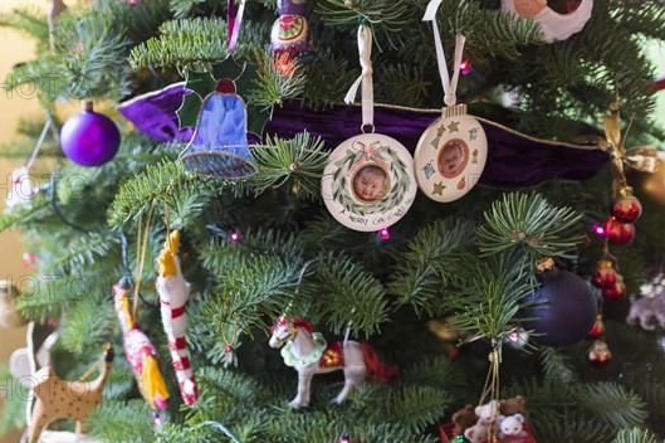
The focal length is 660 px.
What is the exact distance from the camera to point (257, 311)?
62 cm

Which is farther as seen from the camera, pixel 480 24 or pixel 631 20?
pixel 631 20

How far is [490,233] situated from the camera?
1.97ft

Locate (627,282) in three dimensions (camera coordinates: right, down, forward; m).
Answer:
(0.38, 0.08, 0.84)

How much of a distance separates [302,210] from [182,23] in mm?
242

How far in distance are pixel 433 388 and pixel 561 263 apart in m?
0.19

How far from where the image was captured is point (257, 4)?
0.73 m

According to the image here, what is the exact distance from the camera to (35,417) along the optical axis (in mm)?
785

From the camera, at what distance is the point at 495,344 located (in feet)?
1.99

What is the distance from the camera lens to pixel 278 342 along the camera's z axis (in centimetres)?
67

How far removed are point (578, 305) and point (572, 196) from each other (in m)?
0.18

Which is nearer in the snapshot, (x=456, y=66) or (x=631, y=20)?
(x=456, y=66)

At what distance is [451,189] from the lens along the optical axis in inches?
25.4

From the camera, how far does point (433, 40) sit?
0.65 metres

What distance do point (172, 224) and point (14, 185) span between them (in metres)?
0.34

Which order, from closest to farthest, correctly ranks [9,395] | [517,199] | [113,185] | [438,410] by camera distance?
[517,199], [438,410], [113,185], [9,395]

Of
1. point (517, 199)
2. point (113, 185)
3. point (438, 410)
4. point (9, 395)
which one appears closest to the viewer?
point (517, 199)

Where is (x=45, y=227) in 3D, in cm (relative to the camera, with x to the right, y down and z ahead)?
(-40, 1, 92)

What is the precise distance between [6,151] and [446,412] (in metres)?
0.72

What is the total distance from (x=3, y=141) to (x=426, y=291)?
0.83 meters

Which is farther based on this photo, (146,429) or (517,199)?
(146,429)

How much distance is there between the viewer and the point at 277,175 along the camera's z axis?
55 cm

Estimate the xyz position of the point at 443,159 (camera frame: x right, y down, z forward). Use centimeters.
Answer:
(11, -6, 63)
